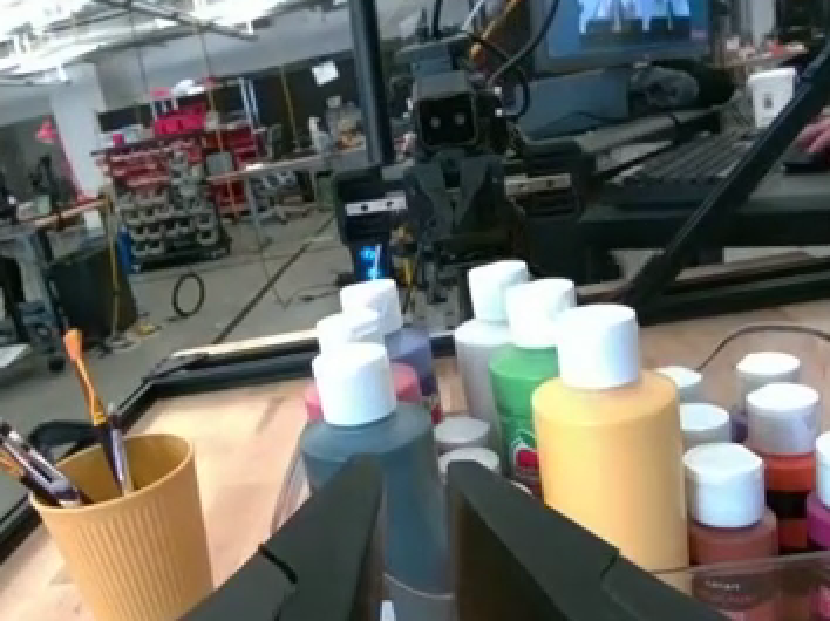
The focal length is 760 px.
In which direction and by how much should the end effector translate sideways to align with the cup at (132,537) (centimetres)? The lateral shift required before the jaws line up with the cup at (132,537) is 11.3 cm left.
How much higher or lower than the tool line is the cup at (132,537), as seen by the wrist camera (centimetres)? Viewed through the wrist-mounted camera, the cup at (132,537) is displaced vertically from the gripper's boresight by 15.1 cm down.
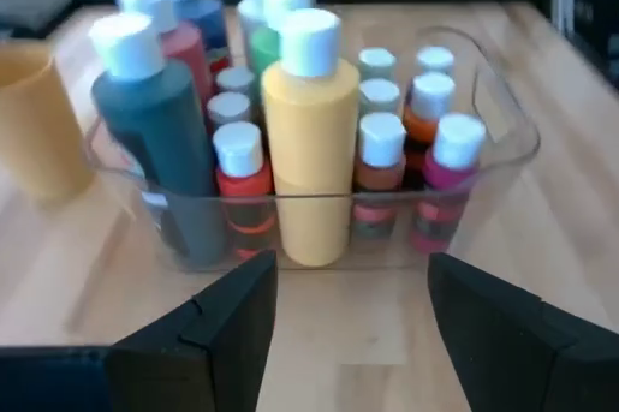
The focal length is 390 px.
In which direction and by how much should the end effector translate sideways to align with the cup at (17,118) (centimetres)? The lateral shift required before the jaws line up with the cup at (17,118) is 22.1 cm left.
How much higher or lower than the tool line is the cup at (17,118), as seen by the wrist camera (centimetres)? Viewed through the wrist-mounted camera, the cup at (17,118) is displaced vertically from the gripper's boresight by 1.7 cm up.
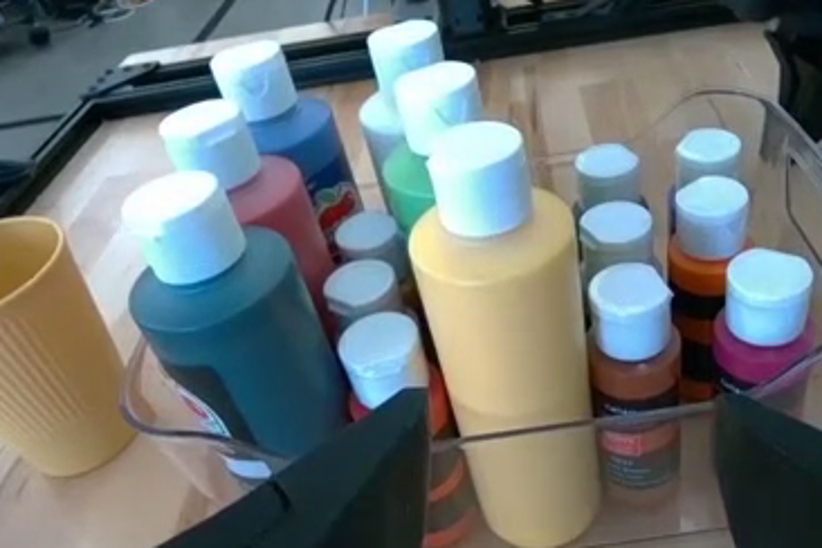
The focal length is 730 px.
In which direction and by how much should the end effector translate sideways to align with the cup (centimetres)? The lateral shift required before the jaws line up with the cup is 21.5 cm left.
